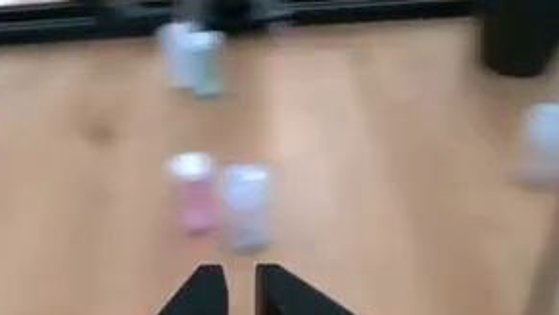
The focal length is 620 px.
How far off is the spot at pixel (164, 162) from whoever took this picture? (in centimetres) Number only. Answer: 54.5
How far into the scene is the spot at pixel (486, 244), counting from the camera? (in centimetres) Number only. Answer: 46.9
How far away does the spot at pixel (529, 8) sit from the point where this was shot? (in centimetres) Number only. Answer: 59.3
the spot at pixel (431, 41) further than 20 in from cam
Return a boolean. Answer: True
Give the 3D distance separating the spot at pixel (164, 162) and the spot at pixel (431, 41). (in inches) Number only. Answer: 13.5
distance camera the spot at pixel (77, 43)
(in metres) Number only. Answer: 0.727
